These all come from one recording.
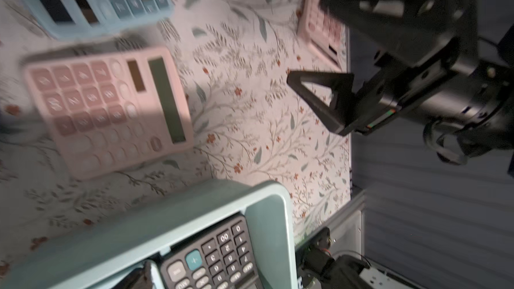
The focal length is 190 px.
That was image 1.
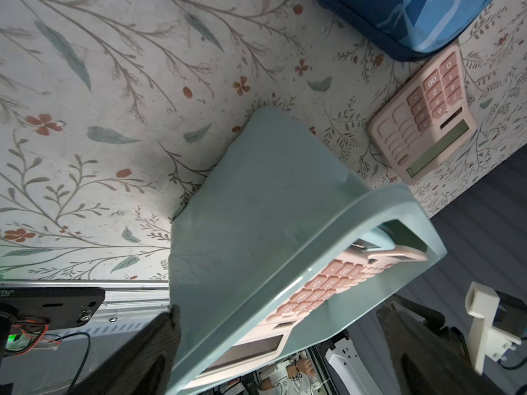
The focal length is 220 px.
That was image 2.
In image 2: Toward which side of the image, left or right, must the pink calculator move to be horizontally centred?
left
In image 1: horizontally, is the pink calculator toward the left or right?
left
